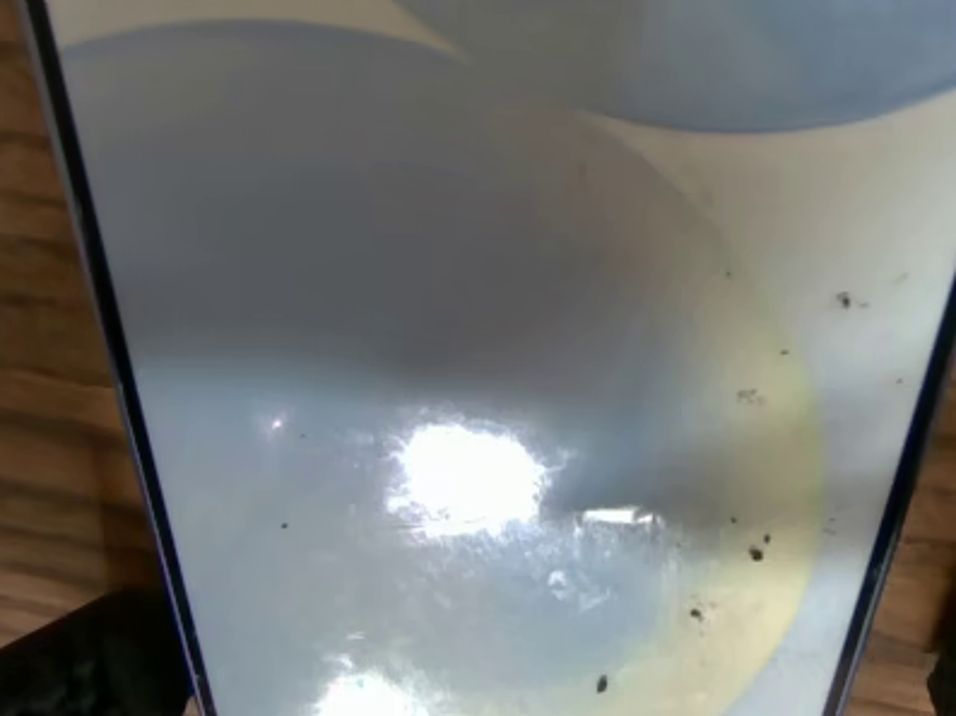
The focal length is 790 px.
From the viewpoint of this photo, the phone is 6.7 cm away.
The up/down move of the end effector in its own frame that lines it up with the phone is 5.6 cm up.
